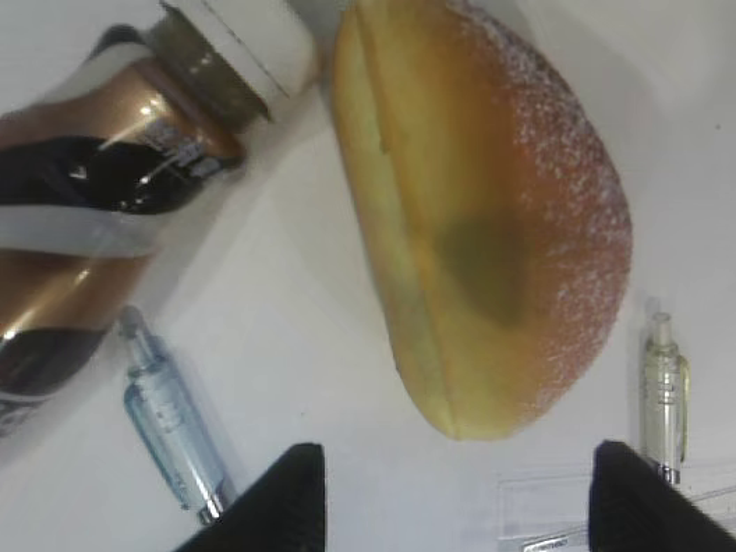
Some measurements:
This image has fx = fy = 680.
(1) Reply with right or left: which side of the bread at pixel <484, 181> is the pen at pixel <162, 411> on in the image? Format: JSON
Solution: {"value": "left"}
(2) Judging by the image, which way, down or up, should the bread at pixel <484, 181> go to reach the pen at pixel <162, 411>? Format: JSON
Solution: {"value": "down"}
